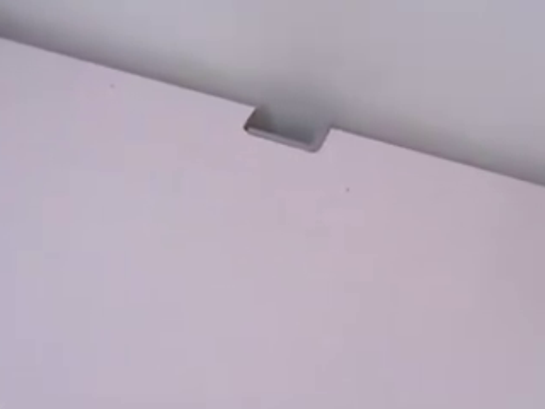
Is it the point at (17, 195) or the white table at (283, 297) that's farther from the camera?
point at (17, 195)
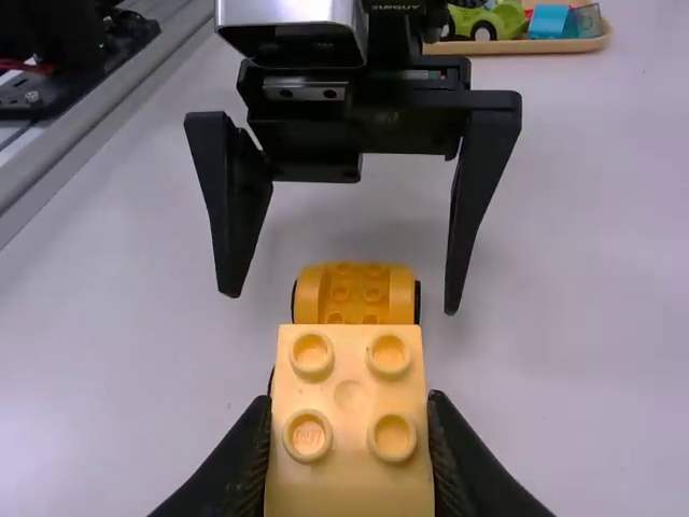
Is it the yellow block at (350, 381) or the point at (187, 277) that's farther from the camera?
point at (187, 277)
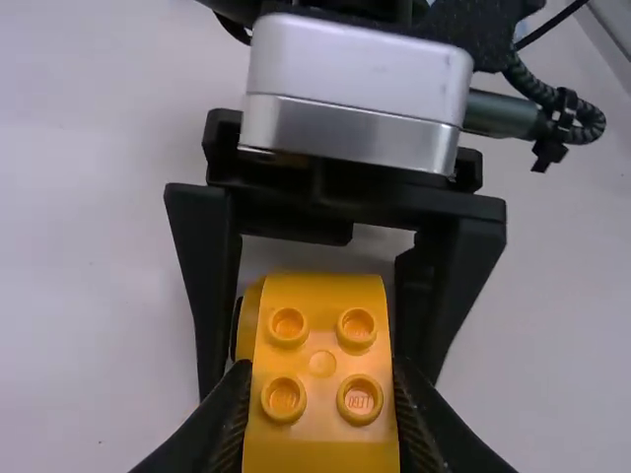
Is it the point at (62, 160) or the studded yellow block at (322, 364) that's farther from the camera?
point at (62, 160)
